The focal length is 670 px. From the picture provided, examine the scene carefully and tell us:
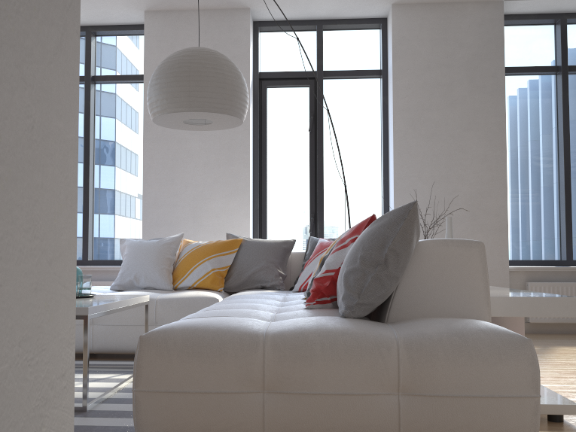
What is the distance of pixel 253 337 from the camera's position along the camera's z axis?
209cm

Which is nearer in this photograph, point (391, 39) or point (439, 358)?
point (439, 358)

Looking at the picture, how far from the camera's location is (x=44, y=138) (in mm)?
314

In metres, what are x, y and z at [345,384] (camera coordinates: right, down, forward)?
(0.17, 0.51, 2.04)

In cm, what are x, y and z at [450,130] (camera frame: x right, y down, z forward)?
(146, -77, 610)

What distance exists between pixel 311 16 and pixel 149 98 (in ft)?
10.2

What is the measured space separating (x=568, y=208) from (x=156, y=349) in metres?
5.27

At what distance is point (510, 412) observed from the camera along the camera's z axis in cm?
201

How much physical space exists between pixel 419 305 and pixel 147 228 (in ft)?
13.1

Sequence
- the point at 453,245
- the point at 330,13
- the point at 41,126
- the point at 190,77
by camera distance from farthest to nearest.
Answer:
the point at 330,13
the point at 190,77
the point at 453,245
the point at 41,126

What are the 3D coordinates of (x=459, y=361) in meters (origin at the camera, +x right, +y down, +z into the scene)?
(0.52, 0.44, 2.03)

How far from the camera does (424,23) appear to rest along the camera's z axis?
6.17 meters

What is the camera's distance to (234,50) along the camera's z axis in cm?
621

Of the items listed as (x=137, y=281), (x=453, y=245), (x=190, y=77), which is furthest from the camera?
(x=137, y=281)

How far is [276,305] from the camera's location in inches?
135

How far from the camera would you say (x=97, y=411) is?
2.75m

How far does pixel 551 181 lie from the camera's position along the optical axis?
6502 millimetres

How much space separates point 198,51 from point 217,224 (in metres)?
2.55

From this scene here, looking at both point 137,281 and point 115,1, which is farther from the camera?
point 115,1

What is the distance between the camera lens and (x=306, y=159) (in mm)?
6583

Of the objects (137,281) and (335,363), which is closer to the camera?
(335,363)

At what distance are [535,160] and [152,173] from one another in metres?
3.65

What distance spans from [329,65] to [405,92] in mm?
911
